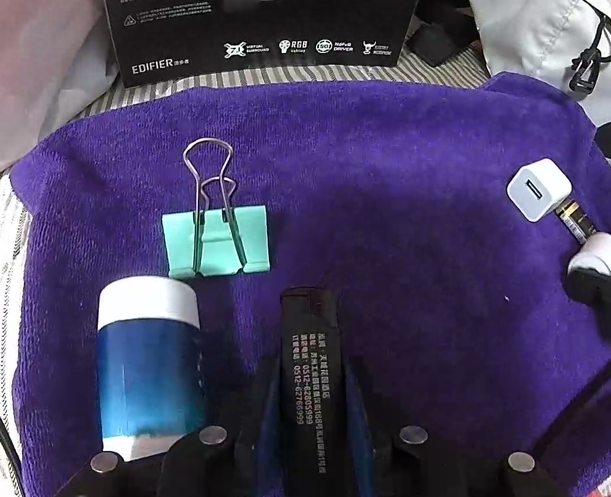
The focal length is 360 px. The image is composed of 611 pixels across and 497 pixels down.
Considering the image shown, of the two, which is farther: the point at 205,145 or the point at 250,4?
the point at 250,4

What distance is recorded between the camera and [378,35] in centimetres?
22.9

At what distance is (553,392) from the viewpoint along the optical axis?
127 millimetres

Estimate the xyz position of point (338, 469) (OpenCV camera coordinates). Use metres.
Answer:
(0.011, 0.071, 0.099)

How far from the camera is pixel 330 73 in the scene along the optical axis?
241 millimetres

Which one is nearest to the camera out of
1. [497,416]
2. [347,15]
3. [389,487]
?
[389,487]

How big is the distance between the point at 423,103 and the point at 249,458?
0.19m

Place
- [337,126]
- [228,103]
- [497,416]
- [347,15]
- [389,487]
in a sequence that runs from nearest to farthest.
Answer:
1. [389,487]
2. [497,416]
3. [228,103]
4. [337,126]
5. [347,15]

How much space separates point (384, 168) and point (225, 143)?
0.08 metres

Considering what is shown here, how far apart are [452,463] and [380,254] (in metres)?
0.10

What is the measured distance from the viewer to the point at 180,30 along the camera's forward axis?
0.620 feet

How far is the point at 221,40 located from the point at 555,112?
0.24 metres

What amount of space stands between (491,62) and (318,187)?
0.22 m

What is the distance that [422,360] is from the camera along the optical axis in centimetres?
13.2

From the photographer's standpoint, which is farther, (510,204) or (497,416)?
(510,204)

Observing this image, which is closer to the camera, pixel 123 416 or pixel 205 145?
pixel 123 416

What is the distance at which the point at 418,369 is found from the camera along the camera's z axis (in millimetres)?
130

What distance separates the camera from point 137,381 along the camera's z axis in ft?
0.29

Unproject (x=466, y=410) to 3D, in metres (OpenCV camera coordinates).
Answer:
(0.065, 0.064, 0.122)

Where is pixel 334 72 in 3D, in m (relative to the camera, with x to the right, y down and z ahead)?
(0.021, -0.131, 0.242)

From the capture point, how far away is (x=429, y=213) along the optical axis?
17.1 centimetres

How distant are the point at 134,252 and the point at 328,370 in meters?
0.09

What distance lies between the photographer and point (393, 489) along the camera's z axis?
62 mm
